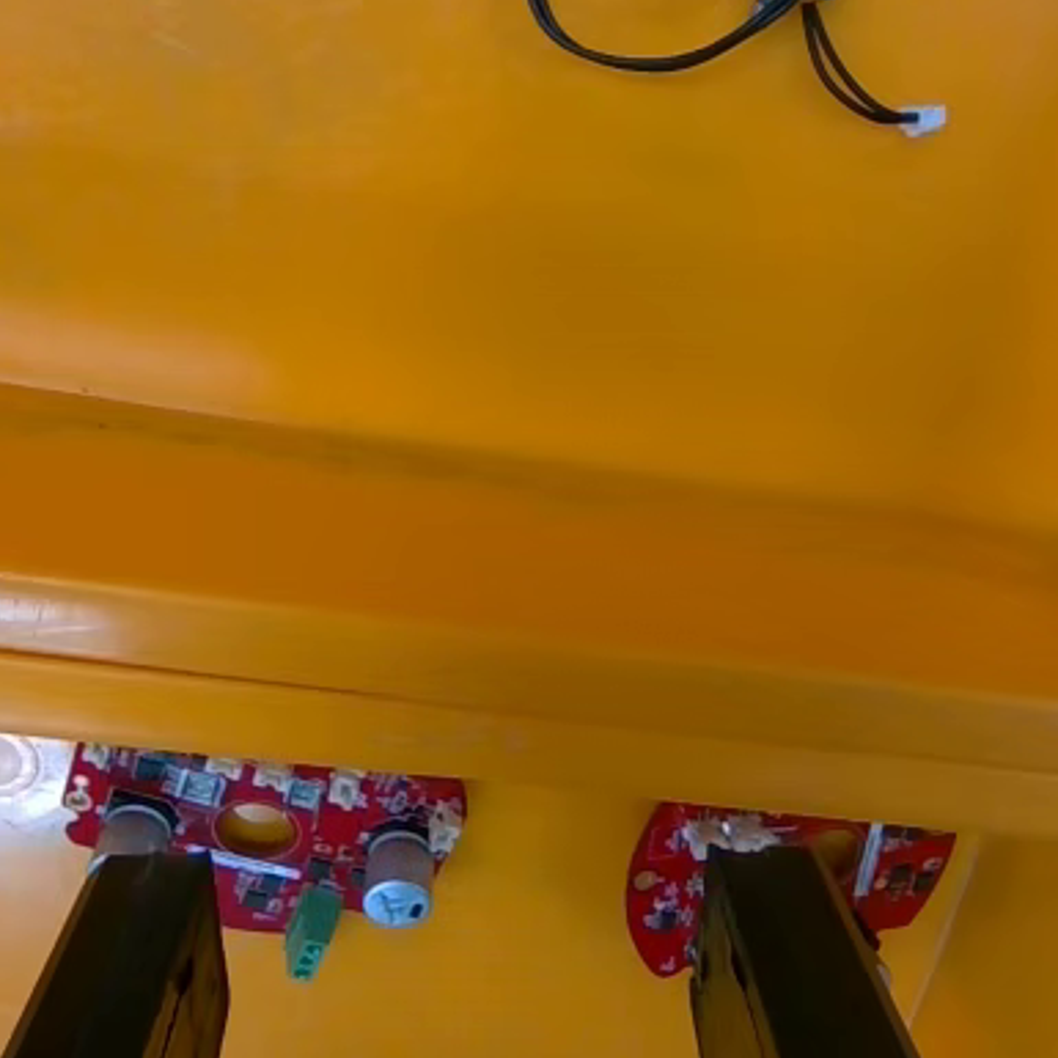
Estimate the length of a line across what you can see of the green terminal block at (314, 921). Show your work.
Real size ≈ 2.3 cm
Opposite edges: (295, 979), (326, 885)
Size in the image = sqrt((326 - 295)^2 + (979 - 885)^2) = 99 px
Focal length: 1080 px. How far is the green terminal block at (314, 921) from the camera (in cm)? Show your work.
Depth = focal length * real size / size in the image = 1080 * 2.3 / 99 = 25.1 cm
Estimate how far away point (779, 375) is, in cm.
23.7
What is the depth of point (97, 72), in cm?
20.8
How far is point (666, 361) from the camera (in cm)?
23.4
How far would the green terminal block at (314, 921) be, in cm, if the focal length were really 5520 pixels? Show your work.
Depth = focal length * real size / size in the image = 5520 * 2.3 / 99 = 128.2 cm
